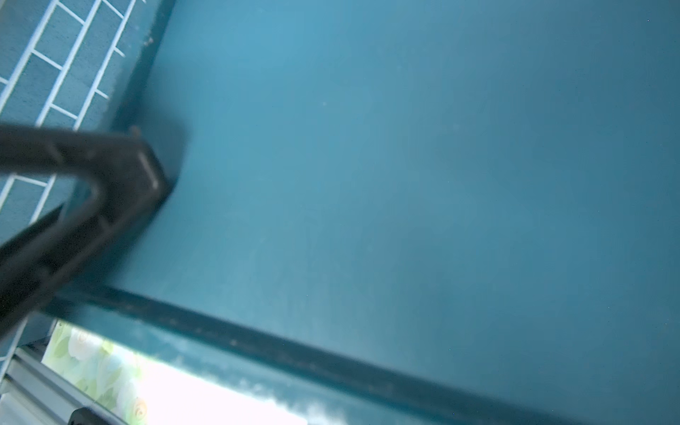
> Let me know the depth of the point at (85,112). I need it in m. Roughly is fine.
0.47 meters.
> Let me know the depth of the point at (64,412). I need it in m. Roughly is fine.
0.35 meters.
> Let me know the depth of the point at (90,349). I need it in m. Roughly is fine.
0.37 meters.
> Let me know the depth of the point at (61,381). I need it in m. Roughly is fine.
0.37 meters.
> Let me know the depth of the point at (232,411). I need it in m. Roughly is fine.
0.28 meters.
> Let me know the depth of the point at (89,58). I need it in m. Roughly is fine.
0.46 meters.
